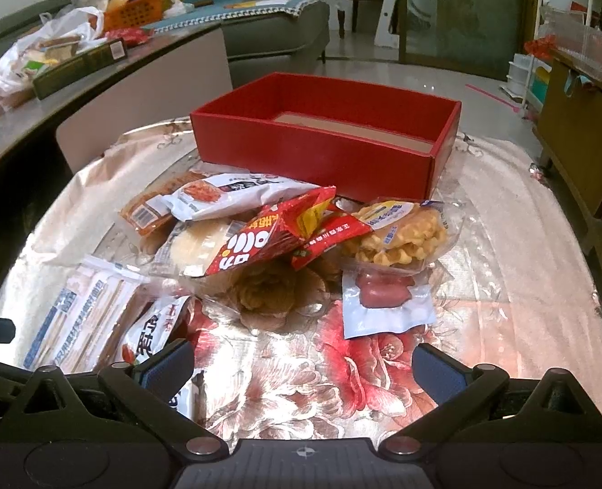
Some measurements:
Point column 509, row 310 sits 9.1 in from the camera.
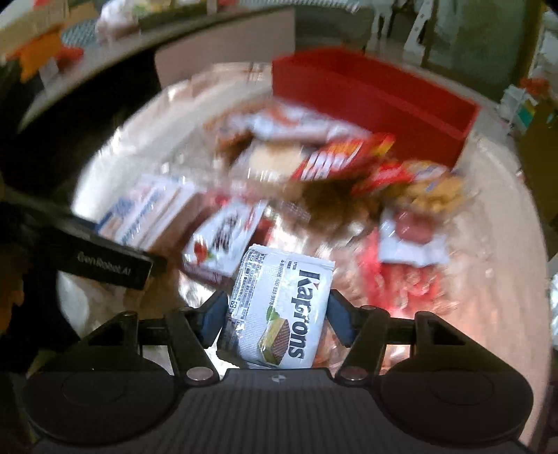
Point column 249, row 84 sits 16.1 in from the camera.
